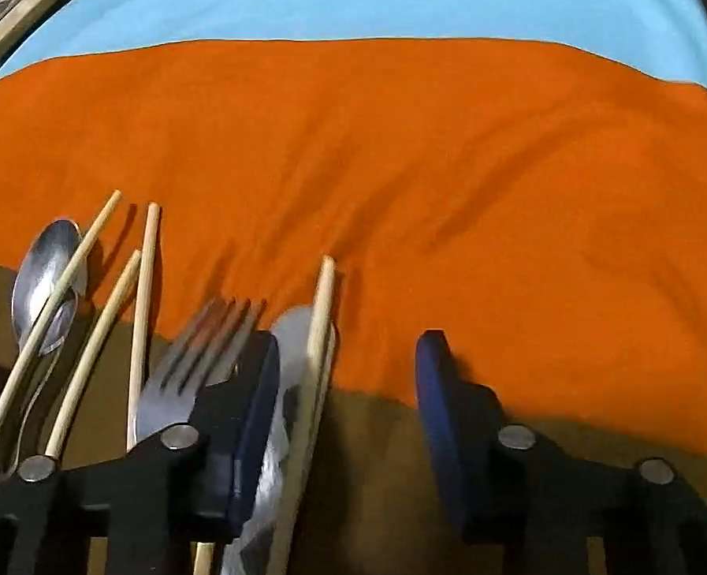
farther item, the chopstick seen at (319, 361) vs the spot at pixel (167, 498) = chopstick seen at (319, 361)
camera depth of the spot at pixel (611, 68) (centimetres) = 16.3
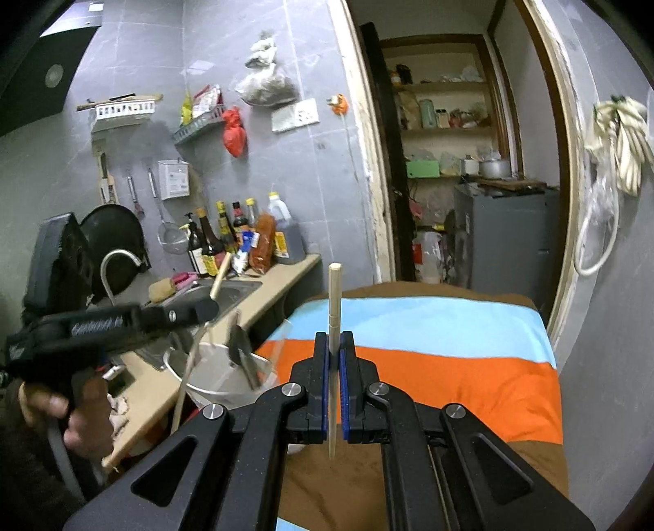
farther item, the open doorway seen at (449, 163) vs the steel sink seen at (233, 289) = open doorway
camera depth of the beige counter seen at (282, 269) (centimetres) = 83.5
